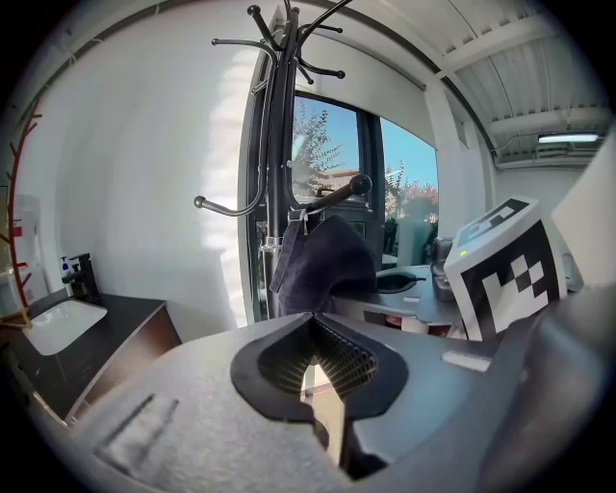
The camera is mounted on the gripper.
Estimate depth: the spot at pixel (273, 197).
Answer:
Approximately 7.9 inches.
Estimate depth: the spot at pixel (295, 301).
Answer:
Approximately 5.5 inches.
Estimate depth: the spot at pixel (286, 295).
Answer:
Approximately 5.5 inches.
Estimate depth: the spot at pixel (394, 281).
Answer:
Approximately 5.7 inches.
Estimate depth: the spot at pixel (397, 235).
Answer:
Approximately 43.9 inches.
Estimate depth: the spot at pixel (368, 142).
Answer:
Approximately 31.8 inches.
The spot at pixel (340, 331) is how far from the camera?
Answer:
3.0 inches, roughly.
